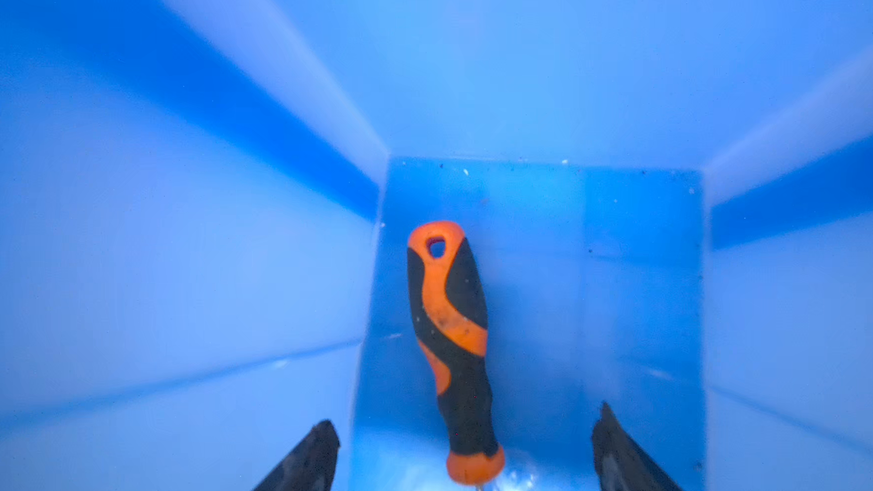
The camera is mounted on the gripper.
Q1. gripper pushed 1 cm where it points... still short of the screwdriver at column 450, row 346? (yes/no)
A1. Yes

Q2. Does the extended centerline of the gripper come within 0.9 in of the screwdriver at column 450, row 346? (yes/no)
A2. Yes

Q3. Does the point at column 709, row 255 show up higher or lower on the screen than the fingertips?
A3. Higher

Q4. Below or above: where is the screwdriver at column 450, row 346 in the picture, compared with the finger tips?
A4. Above

